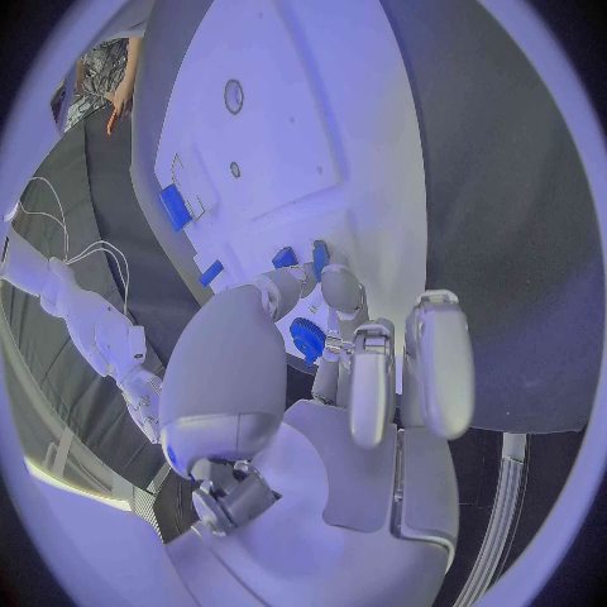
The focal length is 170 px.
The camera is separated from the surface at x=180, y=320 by 100.0 centimetres.
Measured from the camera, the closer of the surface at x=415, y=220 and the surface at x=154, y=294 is the surface at x=415, y=220.
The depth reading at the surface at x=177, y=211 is 21.4 centimetres.
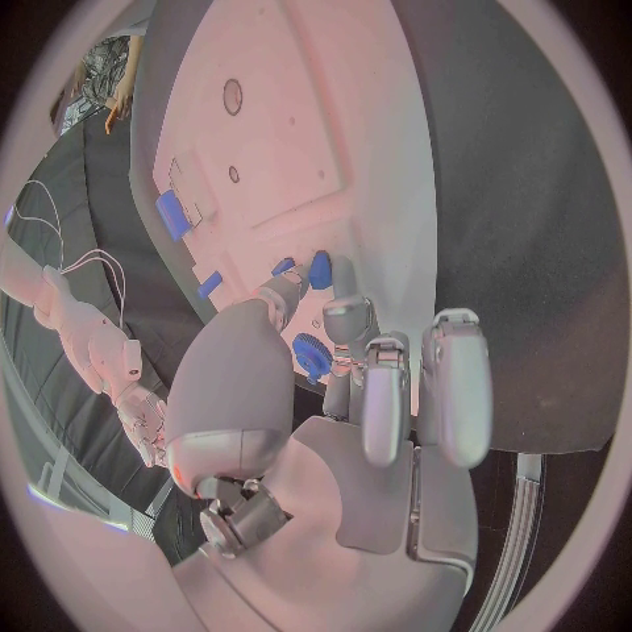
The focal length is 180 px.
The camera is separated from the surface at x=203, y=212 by 16.1 centimetres.
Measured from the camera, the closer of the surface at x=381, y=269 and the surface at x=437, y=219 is the surface at x=437, y=219.
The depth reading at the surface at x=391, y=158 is 7.5 centimetres.
